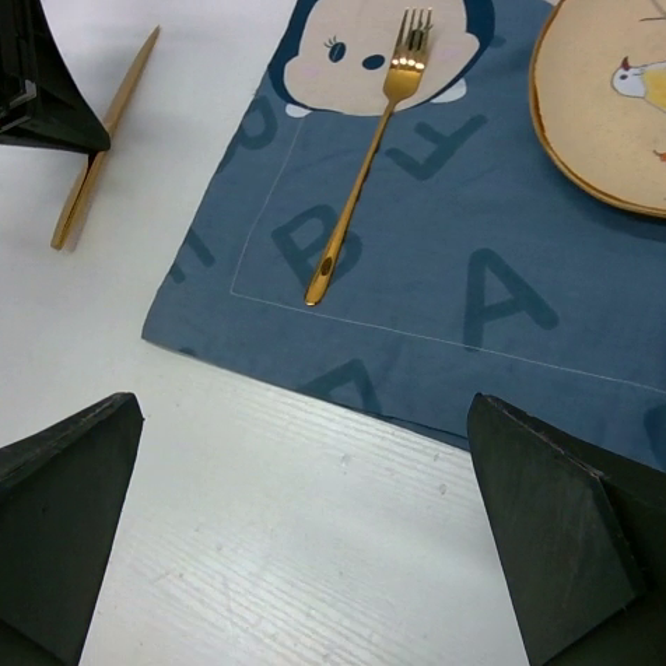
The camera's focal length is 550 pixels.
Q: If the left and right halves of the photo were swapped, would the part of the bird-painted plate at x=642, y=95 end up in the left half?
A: yes
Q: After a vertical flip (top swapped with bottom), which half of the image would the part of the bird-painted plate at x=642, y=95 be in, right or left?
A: right
